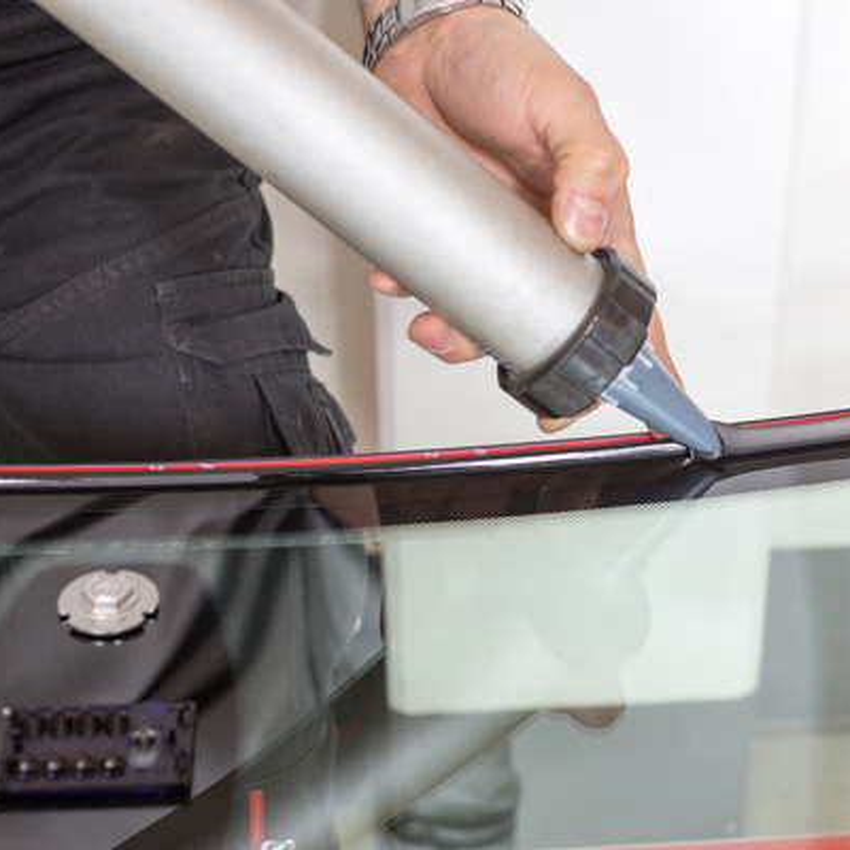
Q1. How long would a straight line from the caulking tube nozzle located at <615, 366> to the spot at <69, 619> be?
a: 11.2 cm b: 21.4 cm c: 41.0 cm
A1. b

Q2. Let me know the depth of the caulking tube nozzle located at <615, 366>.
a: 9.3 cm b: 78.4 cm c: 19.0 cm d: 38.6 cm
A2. b

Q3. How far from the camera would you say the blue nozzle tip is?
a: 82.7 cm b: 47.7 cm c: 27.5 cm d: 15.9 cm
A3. a

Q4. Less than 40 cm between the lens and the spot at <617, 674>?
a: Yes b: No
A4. b

